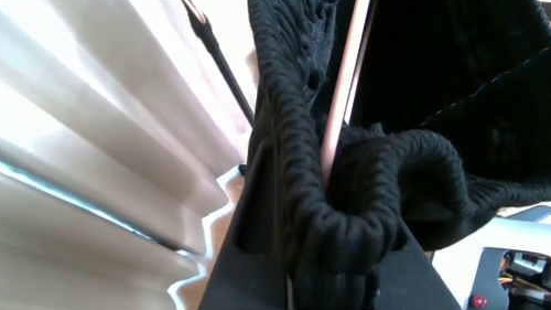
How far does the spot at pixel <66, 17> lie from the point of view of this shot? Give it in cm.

67.0 cm from the camera.

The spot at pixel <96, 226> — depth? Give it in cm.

81.1 cm or so.

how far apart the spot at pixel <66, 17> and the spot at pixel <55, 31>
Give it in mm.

I get 46 mm.

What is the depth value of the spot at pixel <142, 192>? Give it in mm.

Looks like 981 mm.

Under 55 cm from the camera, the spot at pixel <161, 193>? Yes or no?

No

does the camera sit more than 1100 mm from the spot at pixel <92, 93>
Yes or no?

No

